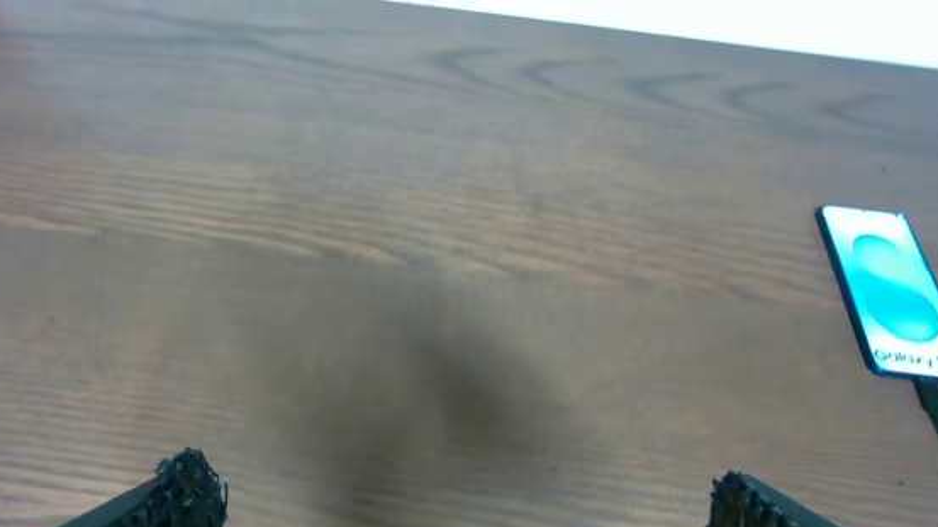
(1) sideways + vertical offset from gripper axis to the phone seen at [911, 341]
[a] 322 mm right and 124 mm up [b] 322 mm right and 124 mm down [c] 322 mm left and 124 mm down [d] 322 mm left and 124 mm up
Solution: b
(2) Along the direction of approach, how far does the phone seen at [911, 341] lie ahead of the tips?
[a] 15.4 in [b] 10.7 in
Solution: b
